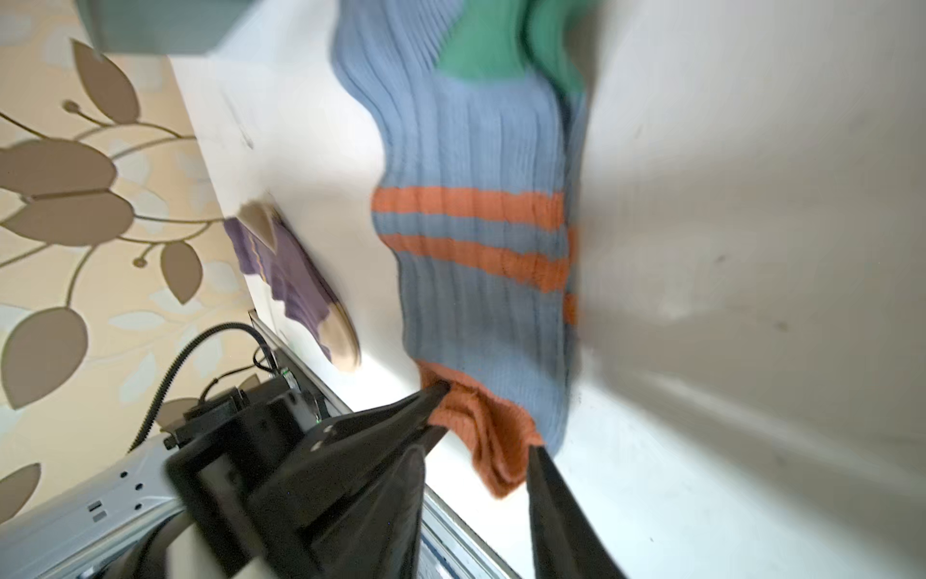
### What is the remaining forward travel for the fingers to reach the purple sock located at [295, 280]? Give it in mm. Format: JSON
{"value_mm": 221}

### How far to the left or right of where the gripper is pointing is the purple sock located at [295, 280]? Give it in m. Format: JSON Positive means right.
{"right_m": -0.169}

